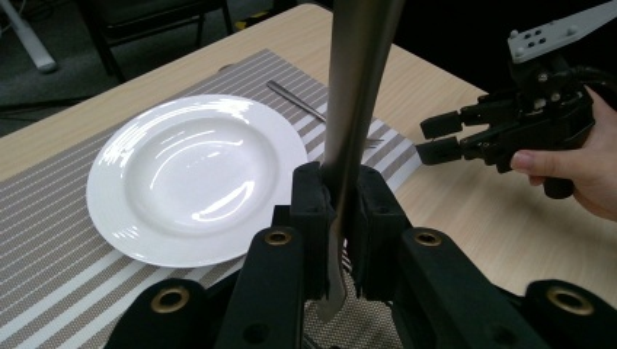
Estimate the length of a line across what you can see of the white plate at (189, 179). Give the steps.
Actual span ≈ 20.8 cm
Opposite edges: (126, 253), (259, 103)
Apparent span = √((259 - 126)² + (253 - 103)²) = 200 px
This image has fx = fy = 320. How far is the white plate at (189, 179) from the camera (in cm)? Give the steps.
Distance from the camera = focal length · actual span / apparent span = 320 · 20.8 / 200 = 33.3 cm
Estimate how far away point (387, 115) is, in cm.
42.8
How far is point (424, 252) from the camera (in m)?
0.07
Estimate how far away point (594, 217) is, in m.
0.35
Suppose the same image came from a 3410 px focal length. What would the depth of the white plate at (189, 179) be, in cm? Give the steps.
Distance from the camera = focal length · actual span / apparent span = 3410 · 20.8 / 200 = 354.6 cm
